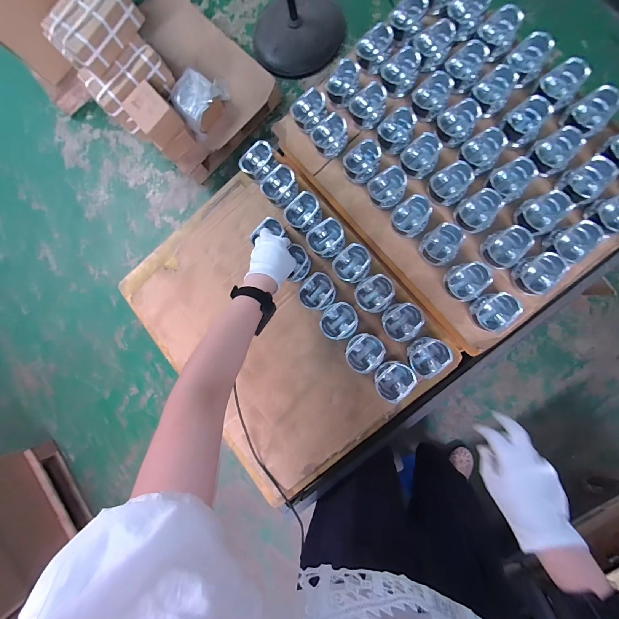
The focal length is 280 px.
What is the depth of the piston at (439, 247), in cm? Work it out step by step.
Edges: (459, 227), (426, 260)
Real size: about 9.5 cm
Size in pixels = sqrt((459 - 426)^2 + (260 - 227)^2) = 47 px
Depth = focal length * real size / size in pixels = 280 * 9.5 / 47 = 56.6 cm
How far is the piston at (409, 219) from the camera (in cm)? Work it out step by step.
Edges: (394, 230), (430, 204)
Real size: about 9.2 cm
Size in pixels = sqrt((430 - 394)^2 + (230 - 204)^2) = 44 px
Depth = focal length * real size / size in pixels = 280 * 9.2 / 44 = 58.5 cm
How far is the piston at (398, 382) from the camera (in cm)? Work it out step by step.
Edges: (379, 395), (408, 366)
Real size: about 8.2 cm
Size in pixels = sqrt((408 - 379)^2 + (395 - 366)^2) = 41 px
Depth = focal length * real size / size in pixels = 280 * 8.2 / 41 = 56.0 cm
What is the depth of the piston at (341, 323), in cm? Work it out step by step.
Edges: (319, 322), (358, 322)
Real size: about 8.2 cm
Size in pixels = 358 - 319 = 39 px
Depth = focal length * real size / size in pixels = 280 * 8.2 / 39 = 58.9 cm
